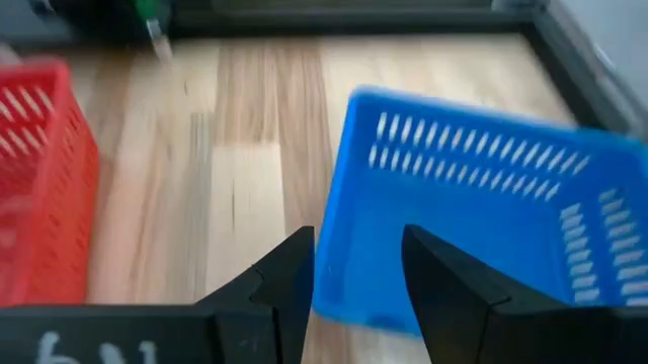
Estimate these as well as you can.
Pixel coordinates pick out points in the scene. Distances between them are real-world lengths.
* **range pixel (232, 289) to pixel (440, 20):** 12.5 inches
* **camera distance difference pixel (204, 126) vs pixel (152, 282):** 2.3 inches
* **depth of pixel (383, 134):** 7.8 inches
